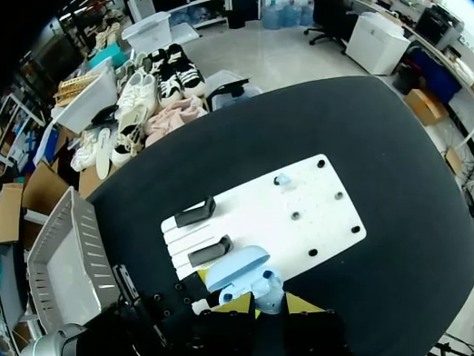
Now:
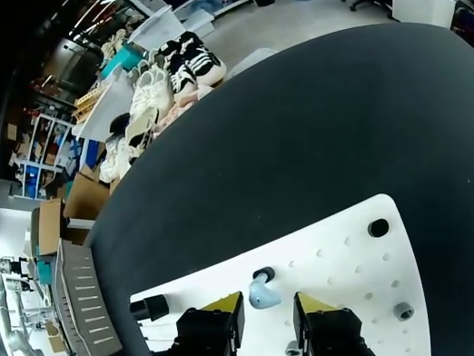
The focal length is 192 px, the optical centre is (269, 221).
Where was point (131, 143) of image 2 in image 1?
[123, 132]
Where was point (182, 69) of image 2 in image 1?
[173, 78]
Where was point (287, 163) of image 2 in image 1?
[281, 141]
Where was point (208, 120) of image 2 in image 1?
[236, 117]
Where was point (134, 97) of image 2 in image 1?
[124, 93]
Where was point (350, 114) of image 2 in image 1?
[307, 125]
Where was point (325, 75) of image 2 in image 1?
[297, 107]
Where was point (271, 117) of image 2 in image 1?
[272, 122]
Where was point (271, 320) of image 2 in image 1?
[280, 203]
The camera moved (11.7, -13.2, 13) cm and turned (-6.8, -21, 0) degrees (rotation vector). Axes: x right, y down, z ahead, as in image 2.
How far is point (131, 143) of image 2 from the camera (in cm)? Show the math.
In image 1: (123, 132)
Lens distortion: too large to triangulate
Depth ≈ 45.0 cm
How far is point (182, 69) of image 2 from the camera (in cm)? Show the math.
In image 1: (173, 78)
Lens distortion: too large to triangulate
Depth ≈ 45.6 cm
